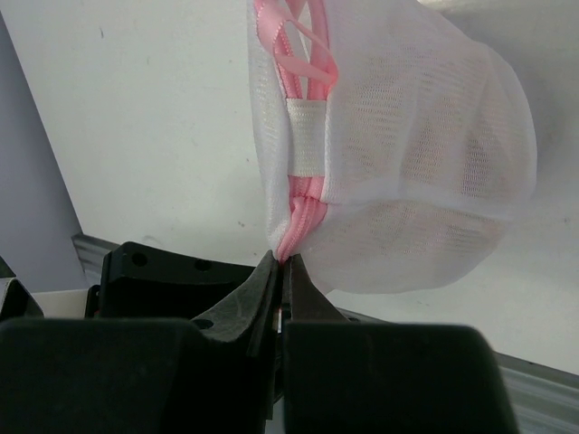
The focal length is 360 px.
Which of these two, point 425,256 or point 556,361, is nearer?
point 425,256

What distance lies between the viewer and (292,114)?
121 millimetres

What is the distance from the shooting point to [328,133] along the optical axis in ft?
0.406

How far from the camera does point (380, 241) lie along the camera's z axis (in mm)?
166

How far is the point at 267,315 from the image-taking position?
0.083m

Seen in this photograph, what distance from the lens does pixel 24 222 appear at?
1.959 feet

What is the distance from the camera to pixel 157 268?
17.9 cm

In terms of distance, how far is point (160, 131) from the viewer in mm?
432

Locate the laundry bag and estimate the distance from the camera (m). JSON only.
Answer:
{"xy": [416, 163], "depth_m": 0.155}

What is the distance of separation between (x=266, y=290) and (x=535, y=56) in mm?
238

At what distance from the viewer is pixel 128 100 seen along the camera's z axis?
440 mm

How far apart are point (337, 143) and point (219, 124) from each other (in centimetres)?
28.2

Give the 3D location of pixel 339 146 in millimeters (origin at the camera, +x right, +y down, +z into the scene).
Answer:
(15, -25, 127)

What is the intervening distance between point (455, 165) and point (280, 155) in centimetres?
9.2

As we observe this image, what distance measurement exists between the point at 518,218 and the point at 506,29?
0.133 metres

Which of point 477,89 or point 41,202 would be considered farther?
point 41,202

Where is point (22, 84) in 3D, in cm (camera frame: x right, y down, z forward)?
(-44.3, -21.1, 56.7)

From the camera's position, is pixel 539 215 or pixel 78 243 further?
pixel 78 243
